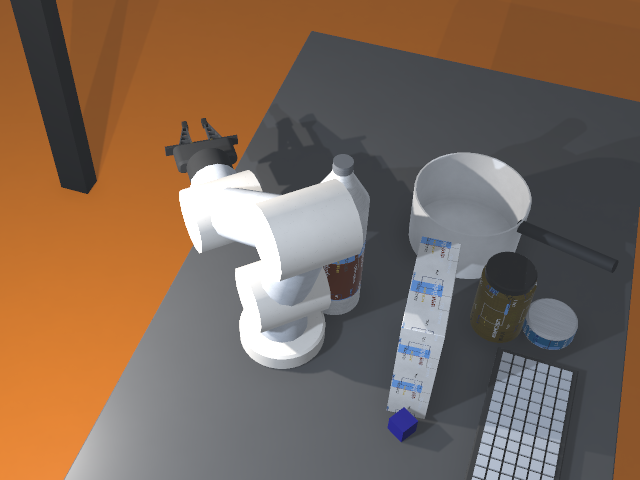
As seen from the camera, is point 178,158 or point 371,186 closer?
point 178,158

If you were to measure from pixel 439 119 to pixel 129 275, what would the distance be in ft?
3.168

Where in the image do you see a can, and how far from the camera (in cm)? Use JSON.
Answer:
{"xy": [550, 324], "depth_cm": 139.5}

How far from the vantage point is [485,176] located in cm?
156.5

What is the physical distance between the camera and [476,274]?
1488 millimetres

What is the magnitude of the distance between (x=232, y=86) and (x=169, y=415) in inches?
66.31

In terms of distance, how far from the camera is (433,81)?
185.2cm

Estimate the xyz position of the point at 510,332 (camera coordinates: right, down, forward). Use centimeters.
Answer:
(30.6, 14.8, 138.4)

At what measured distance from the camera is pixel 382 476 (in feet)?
4.099

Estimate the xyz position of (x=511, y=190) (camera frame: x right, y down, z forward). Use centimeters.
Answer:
(34.2, -8.8, 153.9)

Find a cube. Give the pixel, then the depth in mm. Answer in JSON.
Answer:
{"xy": [402, 424], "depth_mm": 1272}

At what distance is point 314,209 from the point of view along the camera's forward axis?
3.509ft

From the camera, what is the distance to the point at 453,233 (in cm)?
141.6

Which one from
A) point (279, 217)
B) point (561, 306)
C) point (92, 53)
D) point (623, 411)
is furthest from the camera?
point (92, 53)

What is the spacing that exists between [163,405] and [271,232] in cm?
41.2

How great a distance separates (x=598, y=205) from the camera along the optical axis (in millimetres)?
1624

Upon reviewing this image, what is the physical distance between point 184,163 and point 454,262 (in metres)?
0.492

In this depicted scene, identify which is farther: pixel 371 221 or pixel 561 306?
pixel 371 221

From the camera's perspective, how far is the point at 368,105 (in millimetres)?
1792
